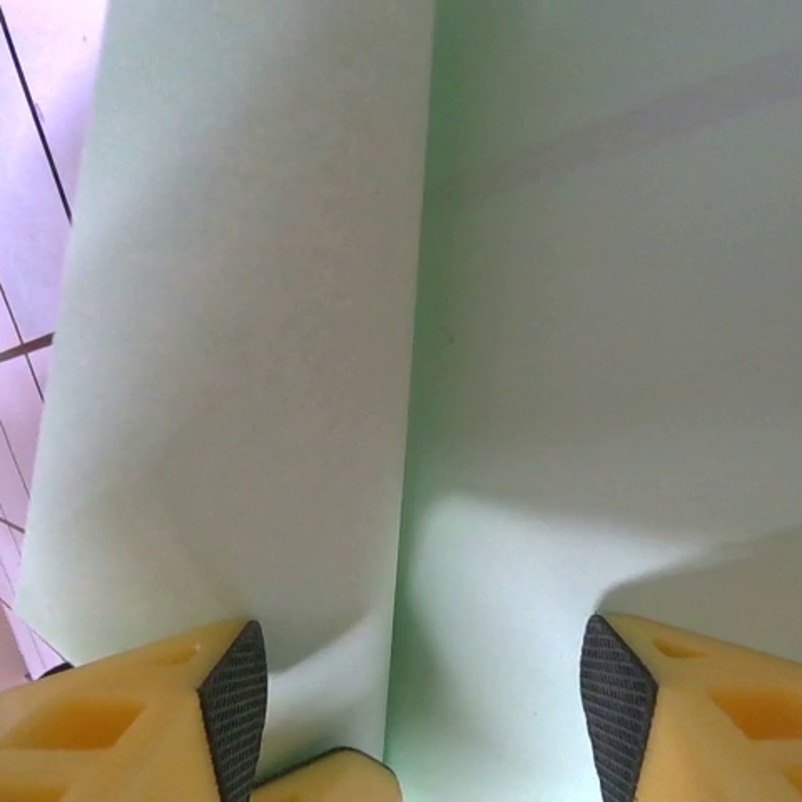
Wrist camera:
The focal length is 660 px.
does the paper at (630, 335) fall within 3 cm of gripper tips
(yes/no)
no
